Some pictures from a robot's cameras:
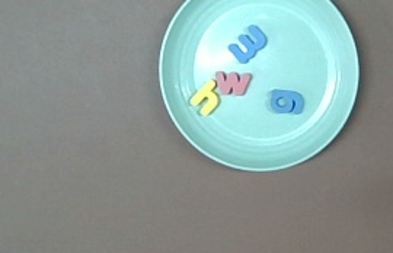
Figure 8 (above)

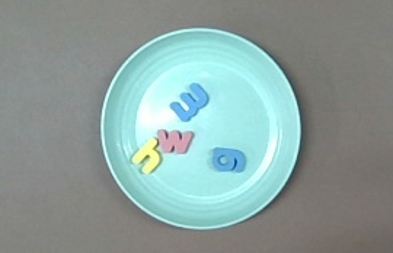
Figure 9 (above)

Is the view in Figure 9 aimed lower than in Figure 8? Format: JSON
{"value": "no"}
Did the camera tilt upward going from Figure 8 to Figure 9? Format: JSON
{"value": "yes"}
